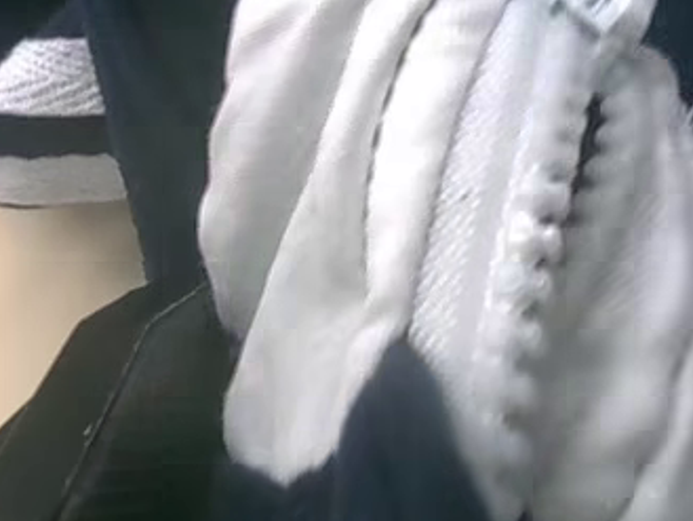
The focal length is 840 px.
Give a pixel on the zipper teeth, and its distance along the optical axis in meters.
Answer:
(542,218), 0.065 meters

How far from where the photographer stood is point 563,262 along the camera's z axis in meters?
0.066

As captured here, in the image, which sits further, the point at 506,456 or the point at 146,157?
the point at 146,157

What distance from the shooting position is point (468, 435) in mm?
60

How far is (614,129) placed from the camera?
6.9 cm

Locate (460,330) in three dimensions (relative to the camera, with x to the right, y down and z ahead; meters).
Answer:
(0.009, 0.005, 0.062)

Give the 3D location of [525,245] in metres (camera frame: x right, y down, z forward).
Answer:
(0.014, -0.001, 0.063)

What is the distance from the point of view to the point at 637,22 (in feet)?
0.230

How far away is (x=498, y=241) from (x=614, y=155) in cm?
1.4

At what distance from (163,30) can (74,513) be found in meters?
0.051

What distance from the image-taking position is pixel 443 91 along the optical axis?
0.066 m

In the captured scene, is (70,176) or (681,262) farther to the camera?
(70,176)

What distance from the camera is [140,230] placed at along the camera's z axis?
10.0 centimetres

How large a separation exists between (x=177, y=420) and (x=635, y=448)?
39 mm

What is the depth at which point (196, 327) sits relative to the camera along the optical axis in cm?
8.0

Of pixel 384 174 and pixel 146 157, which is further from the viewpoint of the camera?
pixel 146 157

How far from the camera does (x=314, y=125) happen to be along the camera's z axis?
0.235 feet
